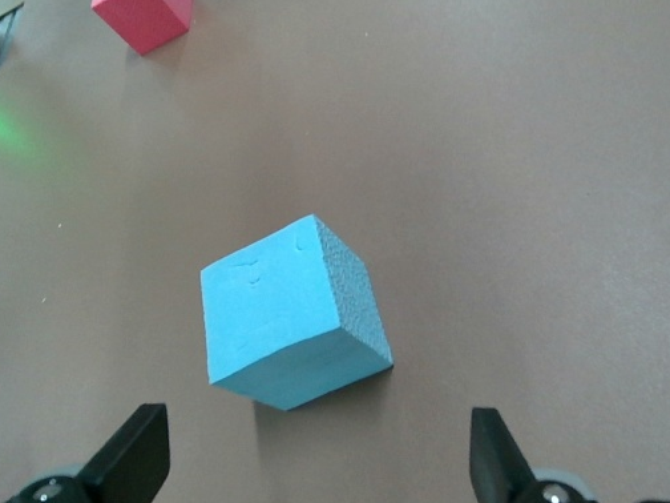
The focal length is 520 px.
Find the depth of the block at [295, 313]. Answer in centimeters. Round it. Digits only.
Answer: 21
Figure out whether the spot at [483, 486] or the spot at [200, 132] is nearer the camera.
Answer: spot at [483, 486]
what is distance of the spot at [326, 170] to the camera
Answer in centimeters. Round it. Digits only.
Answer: 32
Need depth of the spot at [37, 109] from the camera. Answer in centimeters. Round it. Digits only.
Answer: 54
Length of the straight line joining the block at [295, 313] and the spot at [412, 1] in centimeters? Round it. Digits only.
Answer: 26
